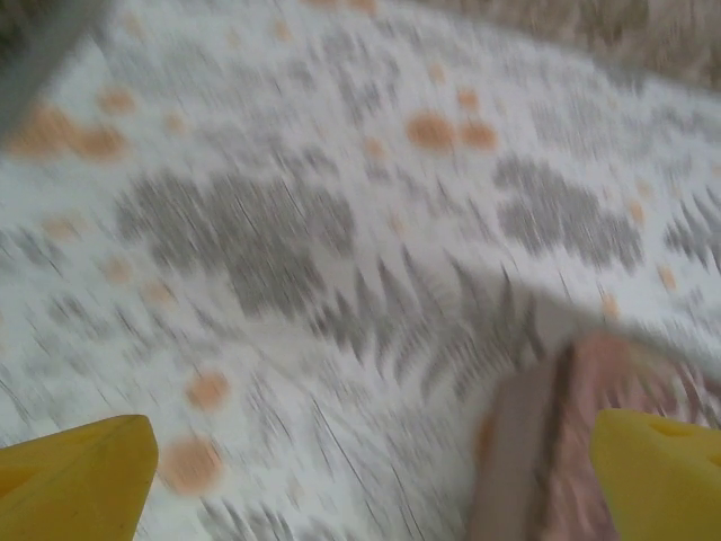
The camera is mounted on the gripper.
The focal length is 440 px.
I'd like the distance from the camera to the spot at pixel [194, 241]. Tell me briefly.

Somewhere near 279 mm.

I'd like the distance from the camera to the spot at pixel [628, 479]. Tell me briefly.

Somewhere near 82 mm.

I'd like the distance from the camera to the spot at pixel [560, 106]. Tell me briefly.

Somewhere near 393 mm.

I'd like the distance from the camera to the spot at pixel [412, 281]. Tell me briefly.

Somewhere near 294 mm.

